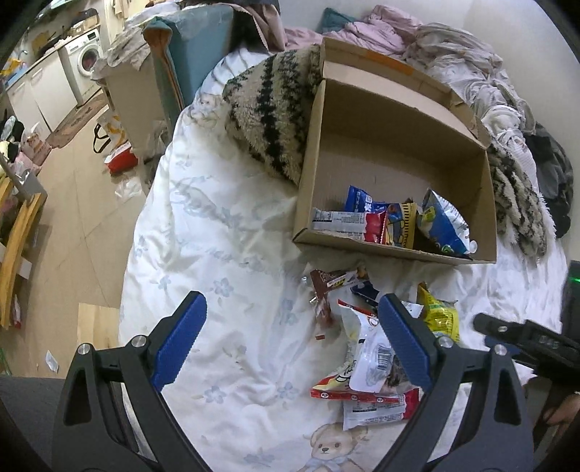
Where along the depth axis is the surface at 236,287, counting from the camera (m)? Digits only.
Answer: 0.239
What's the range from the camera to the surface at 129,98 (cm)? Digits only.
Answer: 51.6
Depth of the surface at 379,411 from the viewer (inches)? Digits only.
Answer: 6.8
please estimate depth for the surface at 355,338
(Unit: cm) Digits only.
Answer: 19.0
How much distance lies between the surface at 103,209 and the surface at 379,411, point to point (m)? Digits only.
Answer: 1.189
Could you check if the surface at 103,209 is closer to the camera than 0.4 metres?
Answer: no
